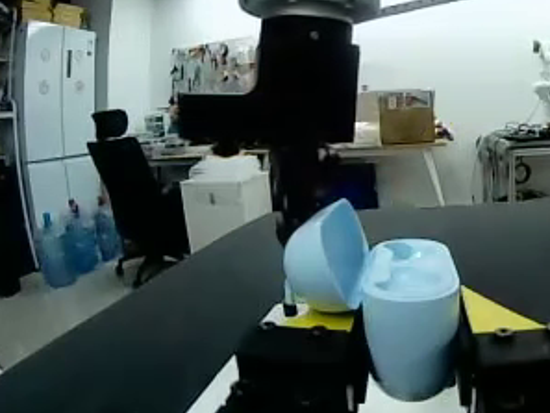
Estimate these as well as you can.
Okay, how far behind pixel (x=513, y=80) does pixel (x=104, y=30) sit, in metres?

0.86 m

Please tell me the depth of the open blue earbud case seen at (x=413, y=332) as seen from the camera. I need it in metres.

0.09 m

Of pixel (x=328, y=60) and pixel (x=395, y=69), which is a longer way from the camera?

pixel (x=395, y=69)

At what distance from the camera does pixel (x=391, y=362) appear, in metres?

0.09 m

Depth of pixel (x=160, y=150) from the viewer, in metres?

3.38 m

From the camera, how far is pixel (x=206, y=404), in metres?

0.21 m

